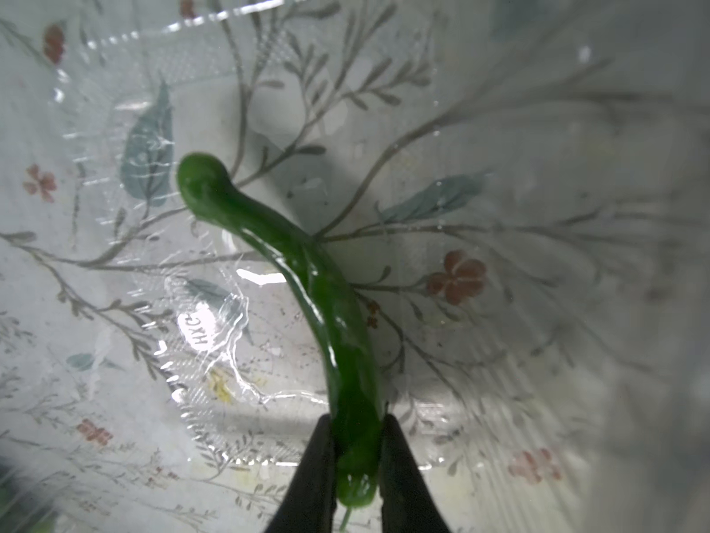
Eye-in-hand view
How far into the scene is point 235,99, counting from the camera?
2.9 inches
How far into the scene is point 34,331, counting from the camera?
4.5 inches
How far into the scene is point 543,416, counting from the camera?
3.9 inches
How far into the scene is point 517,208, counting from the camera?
3.0 inches
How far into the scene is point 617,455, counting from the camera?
4.0 inches
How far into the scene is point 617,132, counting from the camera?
2.6 inches
